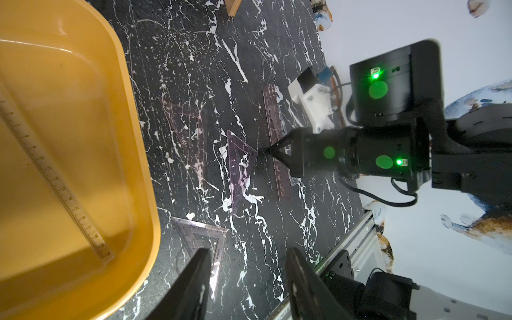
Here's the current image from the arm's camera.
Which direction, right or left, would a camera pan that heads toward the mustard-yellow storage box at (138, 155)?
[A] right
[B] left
[B] left
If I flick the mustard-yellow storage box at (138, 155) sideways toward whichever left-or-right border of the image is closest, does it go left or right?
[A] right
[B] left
[B] left
